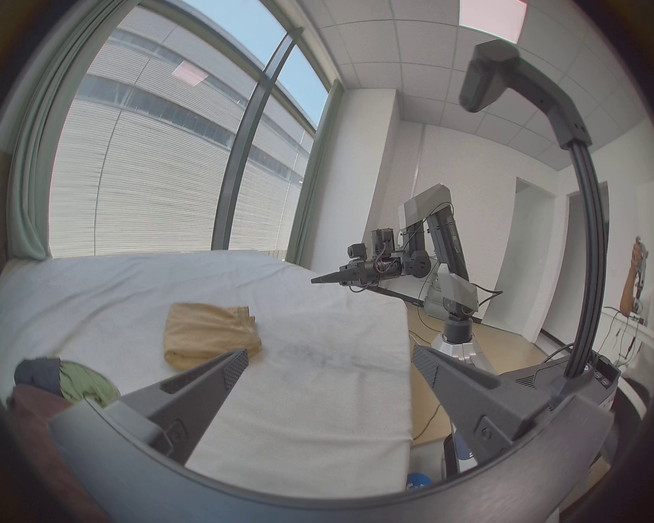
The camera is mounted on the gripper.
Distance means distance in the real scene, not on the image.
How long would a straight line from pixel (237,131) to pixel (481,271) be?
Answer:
3.44m
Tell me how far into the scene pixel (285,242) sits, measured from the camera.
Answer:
2.20m
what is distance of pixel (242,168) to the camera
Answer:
1.26m
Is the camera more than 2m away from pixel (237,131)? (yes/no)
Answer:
no
